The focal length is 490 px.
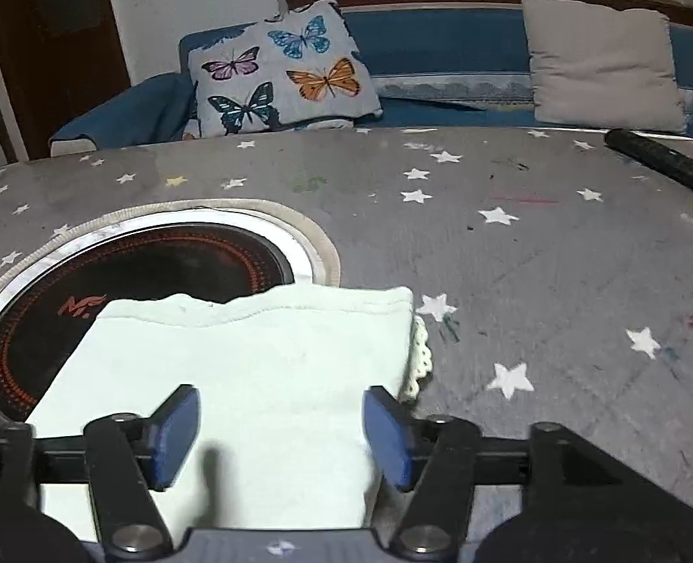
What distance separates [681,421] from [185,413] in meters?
0.226

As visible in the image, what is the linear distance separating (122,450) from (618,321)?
27.0cm

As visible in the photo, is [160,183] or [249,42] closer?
[160,183]

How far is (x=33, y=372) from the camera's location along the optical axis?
26.7cm

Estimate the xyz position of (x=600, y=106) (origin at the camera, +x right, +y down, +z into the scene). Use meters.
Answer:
(0.911, -0.601, 1.470)

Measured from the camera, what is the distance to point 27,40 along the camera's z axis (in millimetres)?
2114

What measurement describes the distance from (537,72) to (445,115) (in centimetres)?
39.6

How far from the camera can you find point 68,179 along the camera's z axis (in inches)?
21.78

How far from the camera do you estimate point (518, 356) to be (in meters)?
0.244

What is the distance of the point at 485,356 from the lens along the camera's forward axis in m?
0.247

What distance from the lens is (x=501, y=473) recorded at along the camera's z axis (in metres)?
0.088

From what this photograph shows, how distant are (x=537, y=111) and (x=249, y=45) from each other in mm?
1066

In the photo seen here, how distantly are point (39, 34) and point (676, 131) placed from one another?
3.210 m

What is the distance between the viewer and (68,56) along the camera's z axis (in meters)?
2.166

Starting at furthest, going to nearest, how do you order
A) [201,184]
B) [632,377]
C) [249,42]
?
[249,42] > [201,184] > [632,377]

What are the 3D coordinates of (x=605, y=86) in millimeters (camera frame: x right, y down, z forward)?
(939, -673, 1452)

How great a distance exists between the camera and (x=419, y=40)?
1.681m

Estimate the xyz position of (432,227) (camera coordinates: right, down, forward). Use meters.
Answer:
(0.065, -0.040, 0.359)

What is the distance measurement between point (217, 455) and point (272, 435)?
0.021 meters

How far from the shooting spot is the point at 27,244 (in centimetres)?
41.0

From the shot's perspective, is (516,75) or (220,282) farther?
(516,75)

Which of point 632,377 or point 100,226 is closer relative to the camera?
point 632,377

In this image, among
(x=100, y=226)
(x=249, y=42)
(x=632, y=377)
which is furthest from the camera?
(x=249, y=42)
